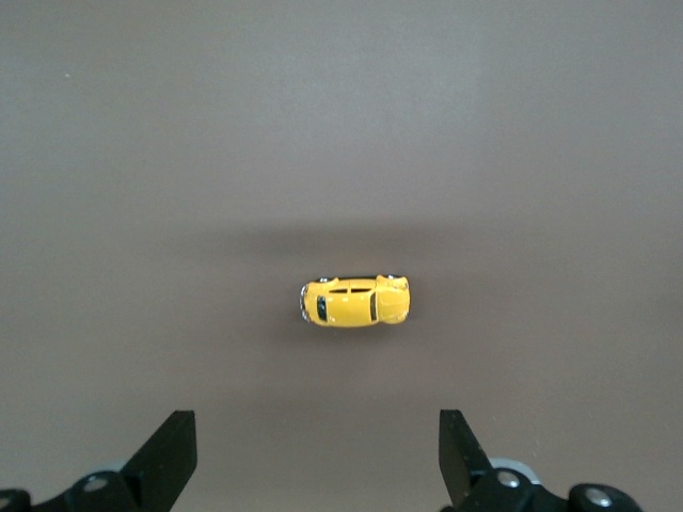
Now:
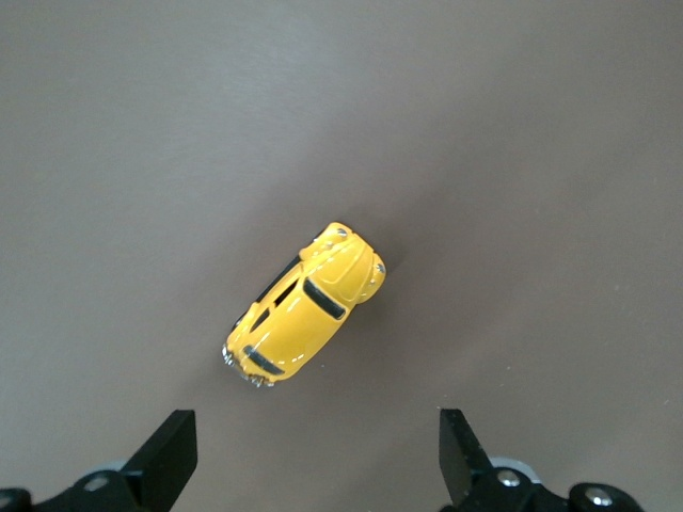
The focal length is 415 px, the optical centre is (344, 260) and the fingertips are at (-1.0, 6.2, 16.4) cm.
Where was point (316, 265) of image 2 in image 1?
[383, 289]
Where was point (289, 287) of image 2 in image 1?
[362, 288]
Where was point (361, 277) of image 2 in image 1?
[395, 312]
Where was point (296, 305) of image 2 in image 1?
[361, 300]
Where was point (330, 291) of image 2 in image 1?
[378, 306]
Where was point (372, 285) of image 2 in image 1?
[397, 319]
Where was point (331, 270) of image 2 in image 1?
[387, 297]
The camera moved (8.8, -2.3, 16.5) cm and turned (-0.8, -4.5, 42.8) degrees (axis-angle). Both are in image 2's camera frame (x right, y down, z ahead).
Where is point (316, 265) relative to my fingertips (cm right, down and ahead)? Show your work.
Match in image 1: (383, 289)
Lens distortion: small
Without the rotation = (383, 289) rotated by (0.8, 4.5, -42.8) degrees = (421, 238)
Parallax in x = 421 - 316 = 105 px
Pixels from centre = 421 - 344 = 77 px
Depth = (focal length * move right - pixels from centre * move ahead) / parallax = (415 * 8.8 - 77 * 16.5) / 105 = (3652 - 1270.5) / 105 = 2381.5 / 105 = 22.7 cm
Right of the camera = (x - centre x) * depth / focal length = (316 - 344) * 22.7 / 415 = -1.5 cm
Down from the camera = (y - centre y) * depth / focal length = (265 - 260) * 22.7 / 415 = 0.3 cm
Offset = (right, down, depth) - fingertips = (-1.5, 0.3, 22.7) - (-1.0, 6.2, 16.4) = (-0.5, -5.9, 6.3) cm
Is that point where the fingertips would close? no
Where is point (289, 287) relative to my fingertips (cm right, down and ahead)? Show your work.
Match in image 1: (362, 288)
Lens distortion: small
Without the rotation = (362, 288) rotated by (0.8, 4.5, -42.8) degrees = (404, 251)
Parallax in x = 404 - 289 = 115 px
Pixels from centre = 404 - 344 = 60 px
Depth = (focal length * move right - pixels from centre * move ahead) / parallax = (415 * 8.8 - 60 * 16.5) / 115 = (3652 - 990) / 115 = 2662 / 115 = 23.1 cm
Right of the camera = (x - centre x) * depth / focal length = (289 - 344) * 23.1 / 415 = -3.1 cm
Down from the camera = (y - centre y) * depth / focal length = (287 - 260) * 23.1 / 415 = 1.5 cm
Offset = (right, down, depth) - fingertips = (-3.1, 1.5, 23.1) - (-1.0, 6.2, 16.4) = (-2.1, -4.7, 6.7) cm
Is that point where the fingertips would close? no
